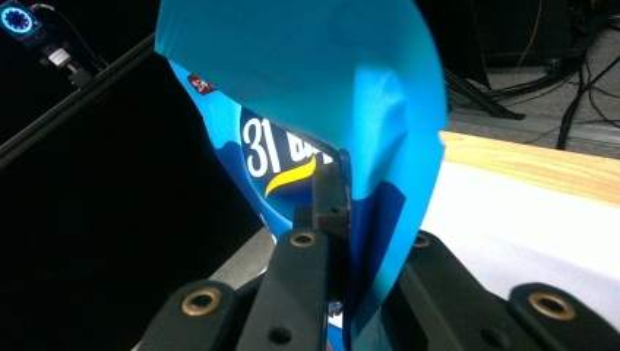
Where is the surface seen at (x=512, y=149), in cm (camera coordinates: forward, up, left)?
(45.9, 3.6, -29.5)

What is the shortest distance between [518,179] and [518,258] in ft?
0.438

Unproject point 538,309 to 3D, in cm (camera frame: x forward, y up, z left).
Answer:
(5.3, -2.3, -3.9)

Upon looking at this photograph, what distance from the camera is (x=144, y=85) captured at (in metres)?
0.942

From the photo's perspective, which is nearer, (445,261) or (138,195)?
(445,261)

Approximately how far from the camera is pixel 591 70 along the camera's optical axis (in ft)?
4.258

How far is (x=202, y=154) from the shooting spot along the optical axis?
3.623 ft

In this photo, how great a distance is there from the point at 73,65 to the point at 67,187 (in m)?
0.346

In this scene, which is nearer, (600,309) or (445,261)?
(445,261)

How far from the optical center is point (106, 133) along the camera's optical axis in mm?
923

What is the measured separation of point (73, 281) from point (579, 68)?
2078 millimetres

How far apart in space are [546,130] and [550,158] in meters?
1.010

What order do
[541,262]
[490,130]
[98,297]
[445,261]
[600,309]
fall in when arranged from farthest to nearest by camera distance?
[490,130], [98,297], [541,262], [600,309], [445,261]

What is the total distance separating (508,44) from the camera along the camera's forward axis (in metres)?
1.405

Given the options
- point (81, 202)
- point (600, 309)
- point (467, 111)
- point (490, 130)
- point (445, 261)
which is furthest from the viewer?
point (467, 111)

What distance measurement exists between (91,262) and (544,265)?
3.847 ft

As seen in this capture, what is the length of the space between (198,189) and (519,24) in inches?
57.31

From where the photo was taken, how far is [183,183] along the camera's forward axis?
1.098 meters

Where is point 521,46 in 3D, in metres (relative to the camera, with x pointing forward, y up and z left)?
(1.384, 0.566, -0.929)

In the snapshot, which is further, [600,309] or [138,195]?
[138,195]

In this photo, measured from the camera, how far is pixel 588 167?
382 millimetres

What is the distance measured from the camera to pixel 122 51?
0.894m

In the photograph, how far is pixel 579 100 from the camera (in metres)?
1.224
